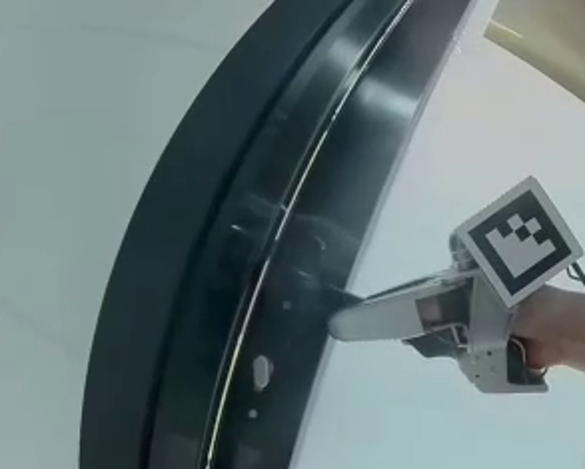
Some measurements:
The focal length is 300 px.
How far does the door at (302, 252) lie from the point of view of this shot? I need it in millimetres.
I'd estimate 305 mm.
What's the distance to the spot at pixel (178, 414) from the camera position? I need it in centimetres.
22.6 cm.
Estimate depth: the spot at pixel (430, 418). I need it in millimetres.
I'd estimate 251 mm.
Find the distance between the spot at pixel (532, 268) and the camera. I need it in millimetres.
Its depth is about 150 mm.
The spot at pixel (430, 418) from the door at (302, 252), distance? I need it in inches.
Roughly 8.7 in.
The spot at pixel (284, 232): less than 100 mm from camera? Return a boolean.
false
